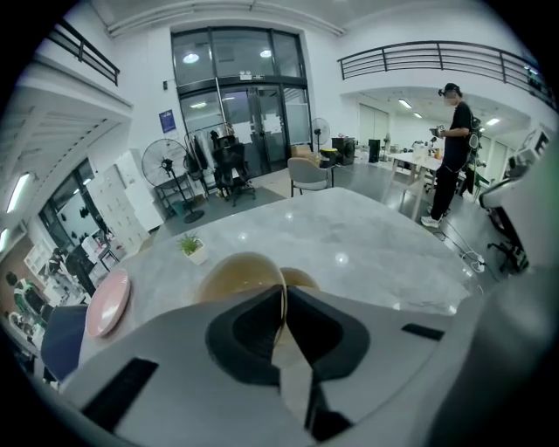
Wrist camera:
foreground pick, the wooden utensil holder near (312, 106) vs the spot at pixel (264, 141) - not in the image
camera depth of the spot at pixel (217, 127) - 2.30 meters
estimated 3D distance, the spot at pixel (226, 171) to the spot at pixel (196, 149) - 1.15 meters
